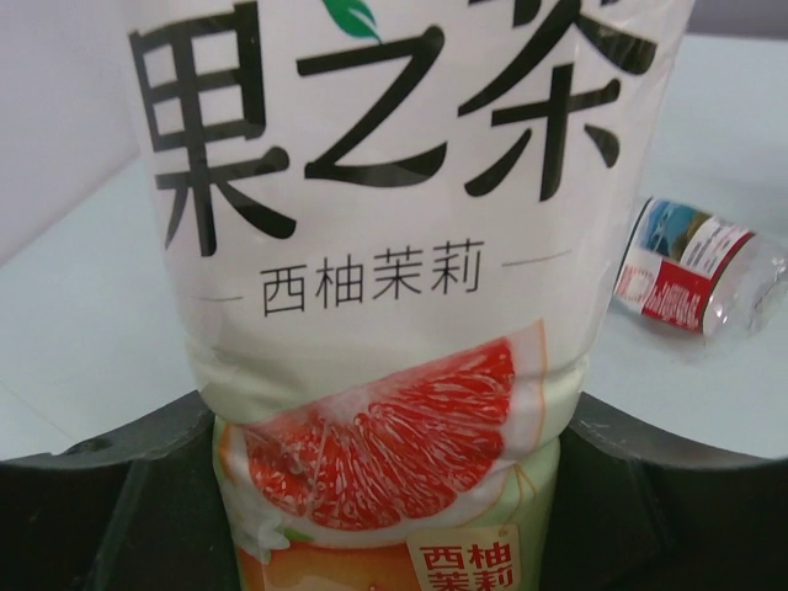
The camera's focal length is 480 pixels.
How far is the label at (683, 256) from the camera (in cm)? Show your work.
Real span ≈ 7.2 cm
Endpoints: (659, 319), (701, 211)
Span in pixels = √((701 - 659)² + (319 - 211)²) = 116 px
Depth = focal length × real span / span in pixels = 480 × 7.2 / 116 = 29.8 cm
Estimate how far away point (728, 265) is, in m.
0.28
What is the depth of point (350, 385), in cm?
7.3
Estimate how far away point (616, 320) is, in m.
0.34
